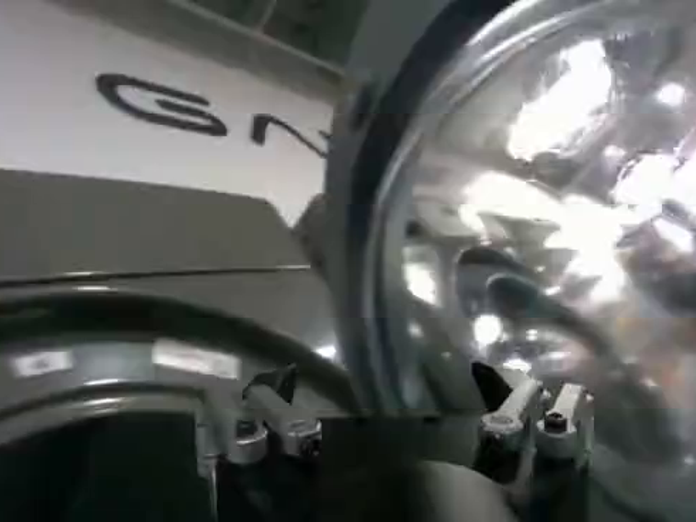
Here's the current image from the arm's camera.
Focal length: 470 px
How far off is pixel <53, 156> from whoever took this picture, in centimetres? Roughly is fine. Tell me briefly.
Seen from the camera, pixel <53, 156> lies at a depth of 173 cm.
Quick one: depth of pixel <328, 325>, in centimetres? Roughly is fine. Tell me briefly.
Pixel <328, 325> has a depth from the camera of 53 cm.
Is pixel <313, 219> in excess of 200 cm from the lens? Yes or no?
no
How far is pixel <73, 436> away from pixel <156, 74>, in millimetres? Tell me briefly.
As the crow flies, pixel <73, 436> to pixel <156, 74> is 2614 mm.
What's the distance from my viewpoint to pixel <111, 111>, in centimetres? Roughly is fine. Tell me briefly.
The camera sees pixel <111, 111> at a depth of 212 cm.
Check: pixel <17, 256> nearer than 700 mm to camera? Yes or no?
yes
